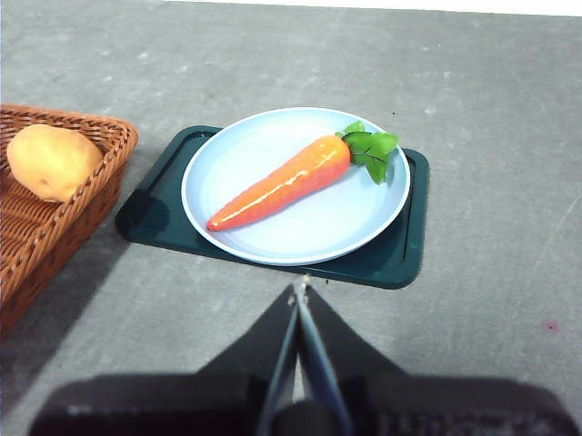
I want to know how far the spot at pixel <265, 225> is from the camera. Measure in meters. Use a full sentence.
The distance from the camera to the spot at pixel <265, 225> is 0.344 meters.
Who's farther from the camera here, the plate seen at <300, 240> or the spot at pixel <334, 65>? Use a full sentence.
Looking at the plate seen at <300, 240> and the spot at pixel <334, 65>, the one further back is the spot at pixel <334, 65>.
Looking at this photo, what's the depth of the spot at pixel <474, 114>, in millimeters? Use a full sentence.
In this image, the depth of the spot at pixel <474, 114> is roughly 445 millimeters.
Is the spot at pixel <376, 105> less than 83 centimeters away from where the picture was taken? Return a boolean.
True
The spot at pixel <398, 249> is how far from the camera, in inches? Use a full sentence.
The estimated depth of the spot at pixel <398, 249> from the camera is 12.8 inches.
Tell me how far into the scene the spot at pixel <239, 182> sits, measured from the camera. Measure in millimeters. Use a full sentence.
The camera sees the spot at pixel <239, 182> at a depth of 378 millimeters.
